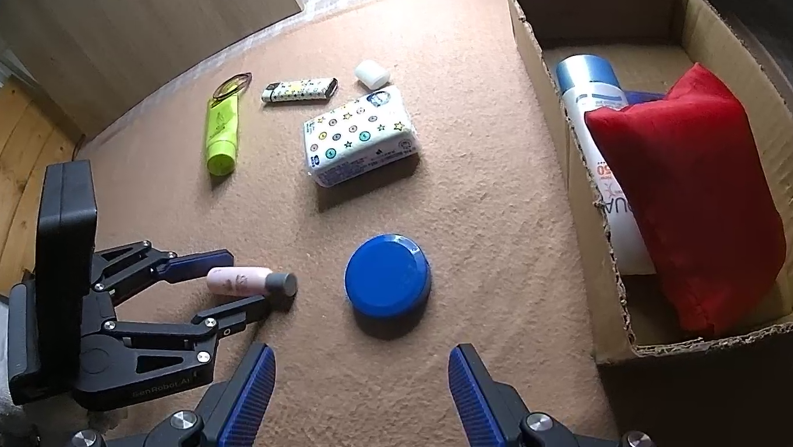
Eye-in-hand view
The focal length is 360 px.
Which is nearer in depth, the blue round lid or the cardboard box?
The cardboard box is nearer.

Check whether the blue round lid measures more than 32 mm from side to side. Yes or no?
Yes.

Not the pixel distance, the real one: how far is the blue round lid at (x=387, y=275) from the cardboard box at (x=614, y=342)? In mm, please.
Estimated: 124 mm.

